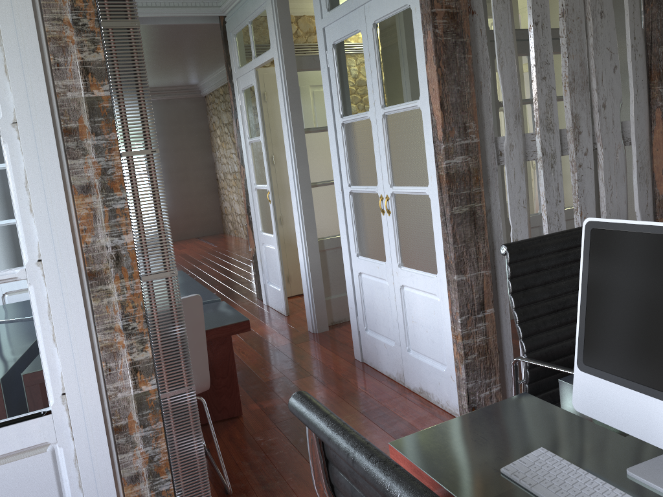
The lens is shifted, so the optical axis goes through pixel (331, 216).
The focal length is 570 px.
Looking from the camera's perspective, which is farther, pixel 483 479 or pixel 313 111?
pixel 313 111

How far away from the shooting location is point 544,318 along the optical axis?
2021mm

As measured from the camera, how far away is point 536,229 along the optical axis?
4541 mm

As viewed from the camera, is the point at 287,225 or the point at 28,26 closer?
the point at 28,26

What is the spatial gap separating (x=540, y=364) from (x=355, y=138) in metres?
1.97

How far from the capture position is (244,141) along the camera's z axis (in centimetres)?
540

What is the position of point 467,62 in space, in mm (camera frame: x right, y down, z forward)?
(534, -603, 2245)

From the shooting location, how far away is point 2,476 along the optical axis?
1741 mm

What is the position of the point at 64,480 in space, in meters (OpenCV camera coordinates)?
(-0.85, 0.84, 1.82)

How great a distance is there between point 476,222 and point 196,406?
1.26 metres

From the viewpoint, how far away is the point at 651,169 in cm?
283

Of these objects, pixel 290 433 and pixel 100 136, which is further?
pixel 290 433

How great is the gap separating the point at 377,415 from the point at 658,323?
7.18 feet

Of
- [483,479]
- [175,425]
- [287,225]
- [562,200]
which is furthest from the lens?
[287,225]

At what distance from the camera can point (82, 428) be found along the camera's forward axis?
1810 millimetres

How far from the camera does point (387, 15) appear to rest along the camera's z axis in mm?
2930

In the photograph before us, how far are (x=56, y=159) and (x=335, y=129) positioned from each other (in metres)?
2.13

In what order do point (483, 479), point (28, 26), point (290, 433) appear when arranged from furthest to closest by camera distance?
point (290, 433) → point (28, 26) → point (483, 479)

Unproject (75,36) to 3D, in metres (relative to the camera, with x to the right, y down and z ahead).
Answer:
(-0.77, -0.54, 1.73)

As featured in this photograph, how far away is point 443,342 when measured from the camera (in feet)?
9.66

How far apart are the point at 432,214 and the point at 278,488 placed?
1440mm

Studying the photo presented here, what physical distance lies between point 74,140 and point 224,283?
522cm

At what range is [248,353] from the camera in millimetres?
4278
